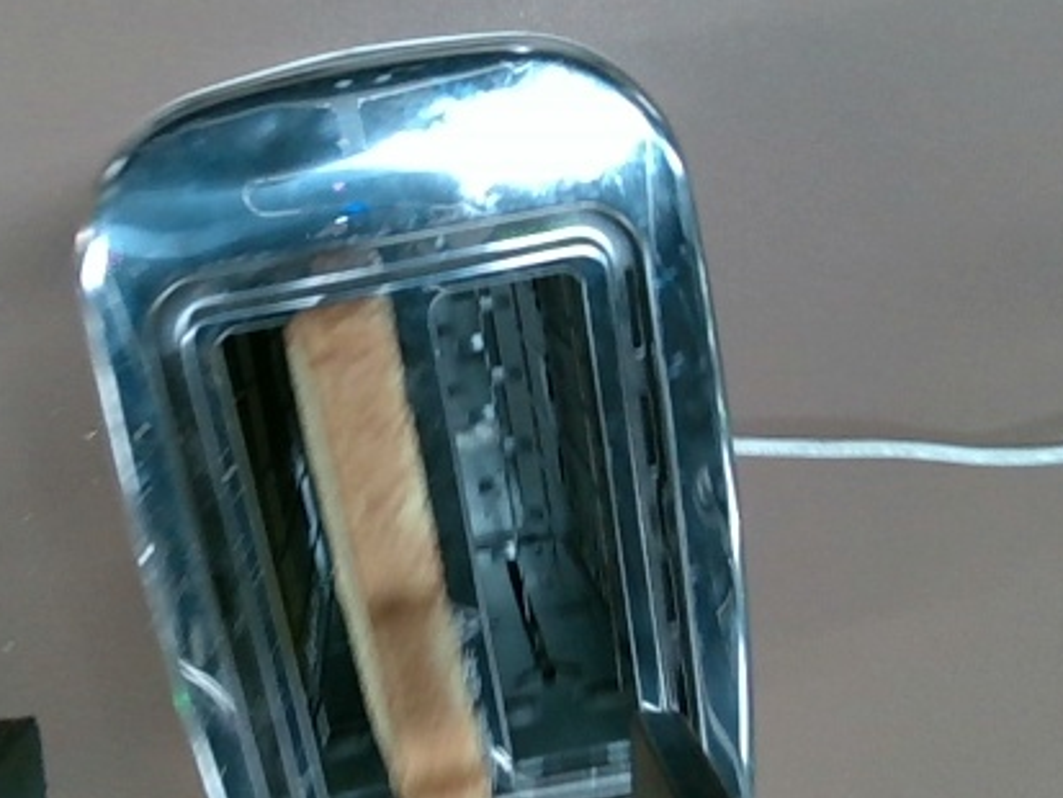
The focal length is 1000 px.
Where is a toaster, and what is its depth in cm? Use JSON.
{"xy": [680, 341], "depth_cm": 24.3}
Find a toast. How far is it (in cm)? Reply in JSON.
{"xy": [387, 570], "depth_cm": 24.0}
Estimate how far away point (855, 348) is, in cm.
42.9
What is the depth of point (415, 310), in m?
0.242
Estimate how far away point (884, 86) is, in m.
0.403
